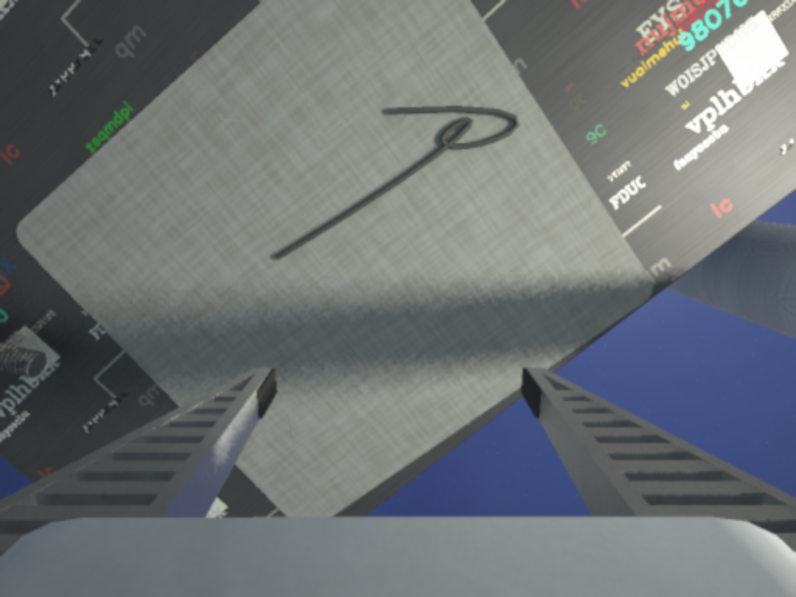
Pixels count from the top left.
**gripper to the spot at pixel <170, 272>: go left or go right?**
Left.

**How much reach is still needed along the approach axis to get level with the spot at pixel <418, 303>?**
About 213 mm.

**Quick sanity check: is the spot at pixel <366, 335> closer than 100 mm to the end effector tips?**
No.

**In this picture, the spot at pixel <418, 303> is left of the gripper or right?**
Right.

**How far ahead, along the approach direction, is the spot at pixel <170, 272> from the gripper fingers?**
About 211 mm.

